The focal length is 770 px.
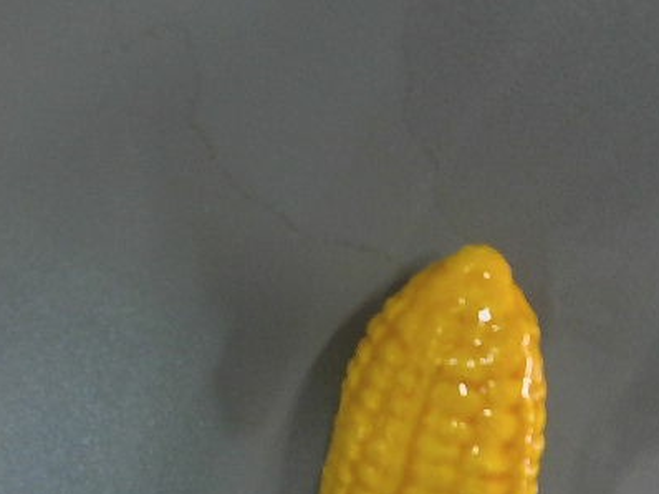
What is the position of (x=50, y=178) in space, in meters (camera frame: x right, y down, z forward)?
(-0.055, -0.013, 0.148)

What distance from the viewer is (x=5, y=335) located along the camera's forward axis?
16.0 cm

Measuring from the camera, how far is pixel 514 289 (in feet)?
0.456

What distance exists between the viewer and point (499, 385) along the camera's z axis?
0.431 ft

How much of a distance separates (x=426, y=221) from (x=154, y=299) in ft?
0.189

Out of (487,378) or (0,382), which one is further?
(0,382)

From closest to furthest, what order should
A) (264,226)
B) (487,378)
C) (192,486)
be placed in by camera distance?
(487,378) < (264,226) < (192,486)

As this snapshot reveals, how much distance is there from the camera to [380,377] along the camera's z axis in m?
0.138

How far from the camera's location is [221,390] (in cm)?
16.5

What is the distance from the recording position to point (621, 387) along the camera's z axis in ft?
0.545

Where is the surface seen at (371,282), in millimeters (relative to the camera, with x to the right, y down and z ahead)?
(9, 7, 157)

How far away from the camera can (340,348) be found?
0.531ft

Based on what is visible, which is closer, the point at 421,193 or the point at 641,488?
the point at 421,193

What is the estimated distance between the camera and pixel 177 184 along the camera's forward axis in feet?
0.489

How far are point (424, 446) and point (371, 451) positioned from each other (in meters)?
0.010

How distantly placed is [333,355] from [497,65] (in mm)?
67

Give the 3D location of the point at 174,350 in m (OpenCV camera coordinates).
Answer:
(-0.033, 0.022, 0.162)

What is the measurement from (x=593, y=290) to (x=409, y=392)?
0.161 ft

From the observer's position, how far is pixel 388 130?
0.146m

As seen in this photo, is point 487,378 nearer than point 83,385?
Yes

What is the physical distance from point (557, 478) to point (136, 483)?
9.6cm

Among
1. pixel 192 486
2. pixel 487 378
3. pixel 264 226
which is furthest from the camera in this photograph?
pixel 192 486

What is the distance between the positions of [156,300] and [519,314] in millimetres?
72
